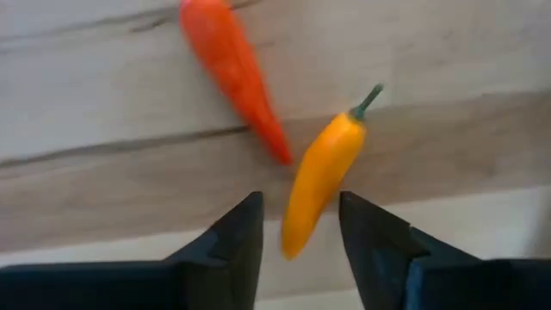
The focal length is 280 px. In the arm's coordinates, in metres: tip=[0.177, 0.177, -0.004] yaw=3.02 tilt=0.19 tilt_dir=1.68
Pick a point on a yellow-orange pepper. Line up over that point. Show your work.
Yellow-orange pepper: pixel (320, 176)
Spot straight below the gripper: (308, 204)
Offset right in the picture ≈ 0.003 m
Offset up in the picture ≈ 0.020 m
Picture right, in the arm's axes = (cos(yaw), sin(yaw)) = (cos(3.02), sin(3.02)) = (-0.993, 0.121)
Picture up, in the arm's axes = (-sin(yaw), cos(yaw)) = (-0.121, -0.993)
Move = offset right · picture right + offset up · picture up = 0.003 · (-0.993, 0.121) + 0.020 · (-0.121, -0.993) = (-0.005, -0.019) m
Target = tip + move = (0.177, 0.177) + (-0.005, -0.019) = (0.172, 0.158) m
Length of the move = √((-0.005)² + (-0.019)²) = 0.01965 m
Lined up to begin with (within 0.02 m)? 0.01965 < 0.02, so yes
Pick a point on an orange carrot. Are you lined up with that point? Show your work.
Orange carrot: pixel (234, 64)
Spot straight below the gripper: (308, 204)
Offset right in the picture ≈ -0.023 m
Offset up in the picture ≈ 0.055 m
Picture right, in the arm's axes = (cos(yaw), sin(yaw)) = (cos(3.02), sin(3.02)) = (-0.993, 0.121)
Picture up, in the arm's axes = (-sin(yaw), cos(yaw)) = (-0.121, -0.993)
Move = offset right · picture right + offset up · picture up = -0.023 · (-0.993, 0.121) + 0.055 · (-0.121, -0.993) = (0.016, -0.057) m
Target = tip + move = (0.177, 0.177) + (0.016, -0.057) = (0.193, 0.120) m
Length of the move = √(0.016² + (-0.057)²) = 0.059 m
Lined up (within 0.02 m)? 0.059 ≥ 0.02, so no
